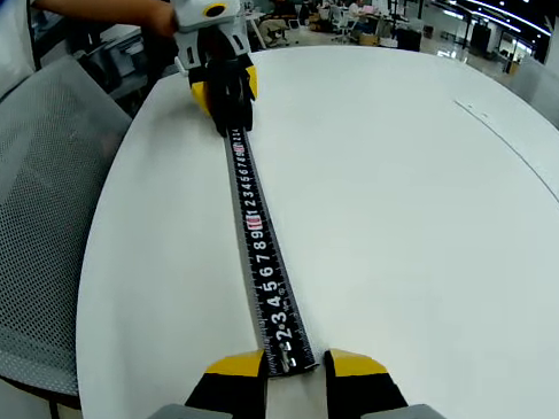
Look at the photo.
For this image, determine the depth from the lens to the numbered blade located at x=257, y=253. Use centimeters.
about 15 centimeters
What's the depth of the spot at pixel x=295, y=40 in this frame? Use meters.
about 3.70 meters
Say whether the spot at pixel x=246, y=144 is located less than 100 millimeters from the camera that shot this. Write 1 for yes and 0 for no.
0
